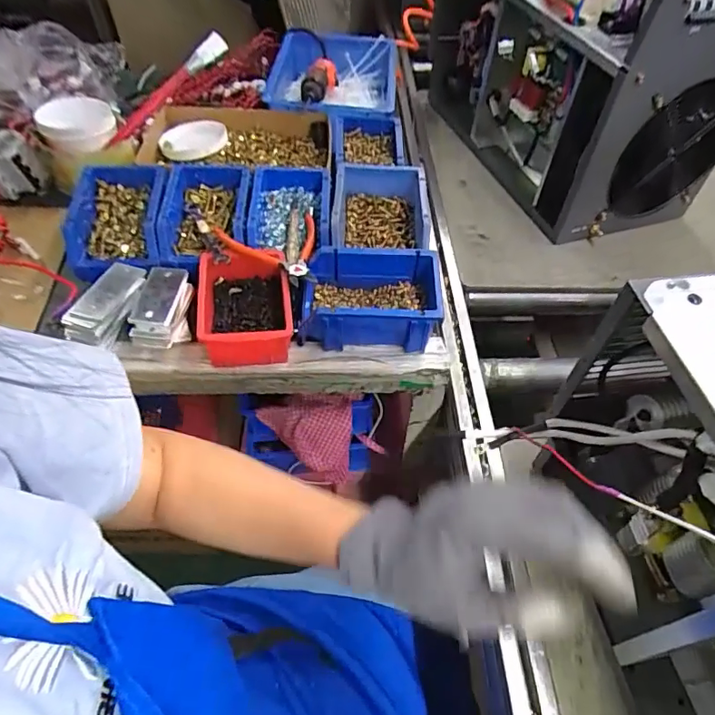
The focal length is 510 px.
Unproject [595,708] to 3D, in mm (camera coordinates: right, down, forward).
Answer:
(200, 295, 397)

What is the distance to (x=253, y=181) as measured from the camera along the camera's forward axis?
2.228 feet

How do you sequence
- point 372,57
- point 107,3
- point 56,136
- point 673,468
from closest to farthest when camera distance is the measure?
point 673,468 < point 56,136 < point 372,57 < point 107,3

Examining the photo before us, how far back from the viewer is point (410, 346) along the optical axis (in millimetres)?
597

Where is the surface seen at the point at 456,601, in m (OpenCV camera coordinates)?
(0.052, 0.126, 0.252)

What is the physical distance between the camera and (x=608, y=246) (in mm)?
792

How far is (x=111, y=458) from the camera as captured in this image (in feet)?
1.059

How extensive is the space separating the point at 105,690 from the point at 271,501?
148 mm

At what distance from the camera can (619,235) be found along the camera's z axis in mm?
793

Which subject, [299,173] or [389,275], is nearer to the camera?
[389,275]

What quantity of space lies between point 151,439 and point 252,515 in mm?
108

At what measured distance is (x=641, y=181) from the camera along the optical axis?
0.725 metres

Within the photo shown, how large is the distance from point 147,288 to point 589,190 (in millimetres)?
598

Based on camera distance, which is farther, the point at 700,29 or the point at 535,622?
the point at 700,29

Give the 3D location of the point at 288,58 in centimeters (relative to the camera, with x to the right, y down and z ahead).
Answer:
(-12.7, -55.6, 99.1)

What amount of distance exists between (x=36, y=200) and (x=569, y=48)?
2.487ft

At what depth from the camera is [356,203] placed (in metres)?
0.727

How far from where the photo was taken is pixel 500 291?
2.365 feet

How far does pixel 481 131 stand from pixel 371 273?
0.533 meters

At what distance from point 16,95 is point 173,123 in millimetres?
270

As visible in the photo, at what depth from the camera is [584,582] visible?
0.233m

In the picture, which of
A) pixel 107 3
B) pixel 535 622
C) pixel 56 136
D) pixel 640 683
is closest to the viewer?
pixel 535 622

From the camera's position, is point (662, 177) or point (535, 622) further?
point (662, 177)
